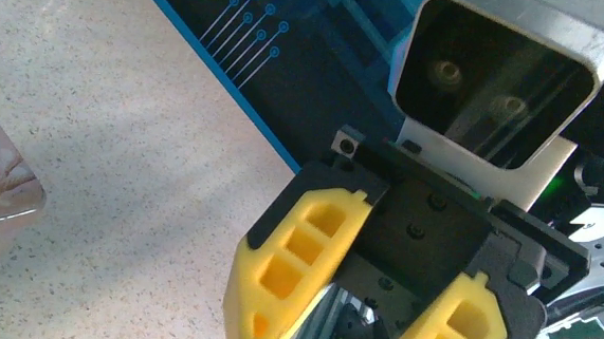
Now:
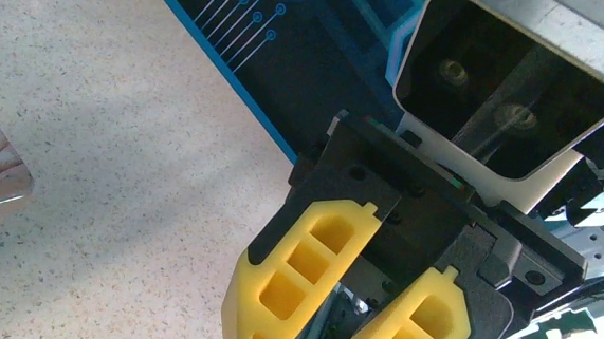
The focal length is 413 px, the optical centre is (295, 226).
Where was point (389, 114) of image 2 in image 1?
[392, 126]
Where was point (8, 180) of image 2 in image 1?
[22, 194]
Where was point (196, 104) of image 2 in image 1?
[202, 120]
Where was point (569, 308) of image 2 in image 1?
[579, 318]
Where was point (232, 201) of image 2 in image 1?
[238, 214]
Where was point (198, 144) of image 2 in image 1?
[204, 158]
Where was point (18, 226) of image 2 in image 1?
[30, 240]
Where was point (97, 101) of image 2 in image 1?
[106, 119]
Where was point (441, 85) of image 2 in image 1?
moved
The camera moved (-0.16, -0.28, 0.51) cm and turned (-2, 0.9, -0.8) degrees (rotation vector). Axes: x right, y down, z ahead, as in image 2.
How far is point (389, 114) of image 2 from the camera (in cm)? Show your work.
Match in image 1: (392, 126)
Lens distortion: small
With the camera's turn undone = (392, 126) rotated by (2, -0.9, 0.8) degrees = (388, 112)
Disparity in y = 112 − 114 = -2 px, too small to triangulate
Depth ≈ 69.2 cm
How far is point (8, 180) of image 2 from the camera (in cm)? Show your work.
Match in image 1: (22, 194)
Lens distortion: small
With the camera's turn undone = (22, 194) rotated by (2, -0.9, 0.8) degrees = (12, 175)
Disparity in y = 175 − 180 = -5 px, too small to triangulate
Depth ≈ 21.5 cm
